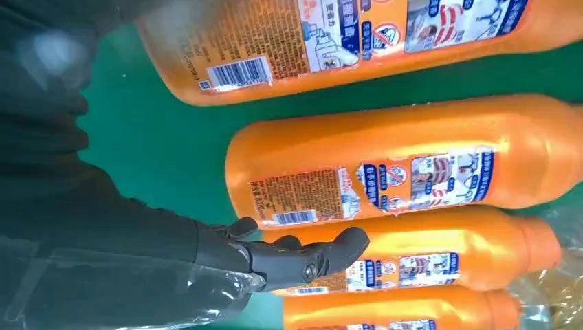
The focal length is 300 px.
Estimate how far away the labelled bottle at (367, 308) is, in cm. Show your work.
Physical size ≈ 26.7 cm
Endpoints: (284, 308), (521, 308)
Apparent size = 521 - 284 = 237 px
Depth = focal length × physical size / apparent size = 300 × 26.7 / 237 = 33.8 cm
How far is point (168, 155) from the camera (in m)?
0.281
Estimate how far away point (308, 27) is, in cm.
13.6
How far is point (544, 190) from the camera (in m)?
0.190
